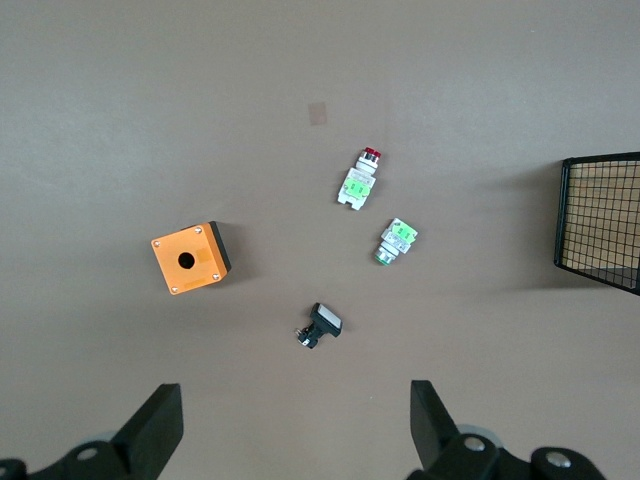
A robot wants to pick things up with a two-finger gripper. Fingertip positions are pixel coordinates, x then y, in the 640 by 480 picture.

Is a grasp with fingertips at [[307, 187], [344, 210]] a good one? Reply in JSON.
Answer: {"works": false, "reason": "slips"}

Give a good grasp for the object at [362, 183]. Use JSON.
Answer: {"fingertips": [[341, 169], [378, 186]]}

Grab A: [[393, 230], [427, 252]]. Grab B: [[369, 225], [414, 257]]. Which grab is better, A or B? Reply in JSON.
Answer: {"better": "B", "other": "finger_hits_object"}

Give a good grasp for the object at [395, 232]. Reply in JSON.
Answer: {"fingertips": [[375, 230], [408, 253]]}

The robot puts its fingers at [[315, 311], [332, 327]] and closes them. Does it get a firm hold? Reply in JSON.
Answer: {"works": false, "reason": "too_narrow"}

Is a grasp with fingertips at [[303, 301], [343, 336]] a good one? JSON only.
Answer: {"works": true}

